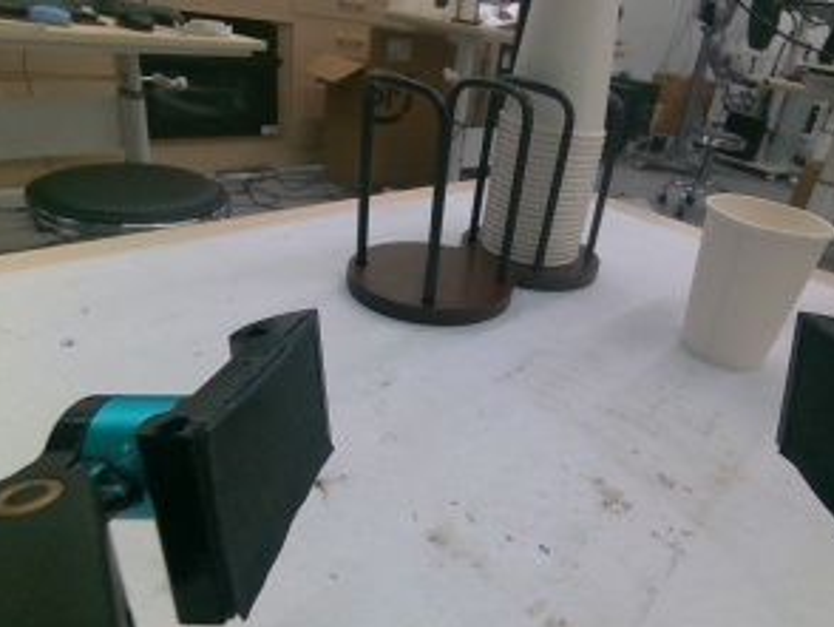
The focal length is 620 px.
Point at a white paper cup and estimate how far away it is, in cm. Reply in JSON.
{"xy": [764, 239], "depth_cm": 32.7}
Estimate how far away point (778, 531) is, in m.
0.251
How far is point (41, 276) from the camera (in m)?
0.339
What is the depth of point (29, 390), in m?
0.253
